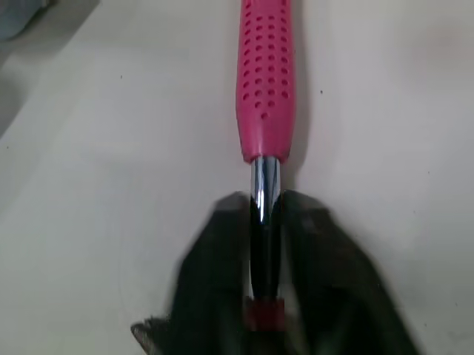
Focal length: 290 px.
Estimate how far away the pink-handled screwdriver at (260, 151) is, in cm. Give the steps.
Actual size ≈ 1.6 cm
Endpoints: (242, 151), (289, 151)
Size in the image = 289 − 242 = 47 px
Depth = focal length × actual size ÷ size in the image = 290 × 1.6 ÷ 47 = 9.9 cm
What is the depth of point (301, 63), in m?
0.119
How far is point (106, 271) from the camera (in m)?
0.096
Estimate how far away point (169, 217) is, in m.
0.101
